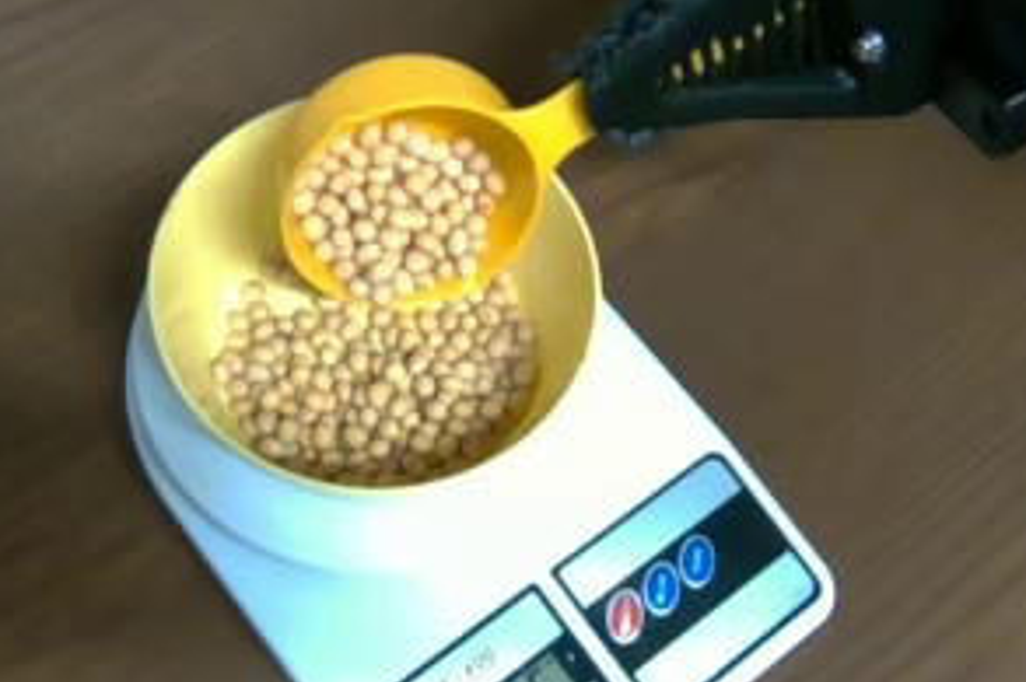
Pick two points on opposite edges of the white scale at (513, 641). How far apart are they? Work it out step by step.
True size ~ 15.0 cm
Edges: (267, 638), (648, 352)
Size in the image = sqrt((648 - 267)**2 + (638 - 352)**2) = 476 px
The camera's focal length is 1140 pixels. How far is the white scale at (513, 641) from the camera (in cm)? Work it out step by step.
Distance = focal length * true size / size in the image = 1140 * 15.0 / 476 = 35.9 cm
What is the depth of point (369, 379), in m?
0.33
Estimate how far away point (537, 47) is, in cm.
43.5
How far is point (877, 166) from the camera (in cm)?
42.5
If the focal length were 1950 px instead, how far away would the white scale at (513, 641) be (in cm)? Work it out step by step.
Distance = focal length * true size / size in the image = 1950 * 15.0 / 476 = 61.4 cm
